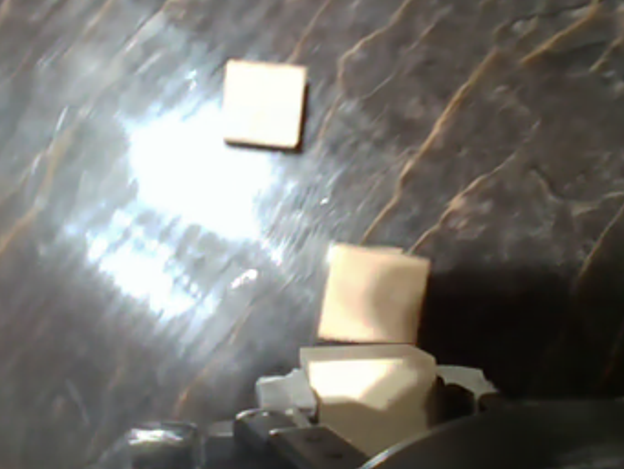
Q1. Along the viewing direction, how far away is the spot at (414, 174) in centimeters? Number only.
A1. 35.0

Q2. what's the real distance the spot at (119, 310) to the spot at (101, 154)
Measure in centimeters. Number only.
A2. 6.7

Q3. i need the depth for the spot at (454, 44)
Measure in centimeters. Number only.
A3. 35.0

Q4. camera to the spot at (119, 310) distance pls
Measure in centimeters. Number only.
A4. 34.6

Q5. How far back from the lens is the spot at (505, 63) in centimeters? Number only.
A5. 35.1

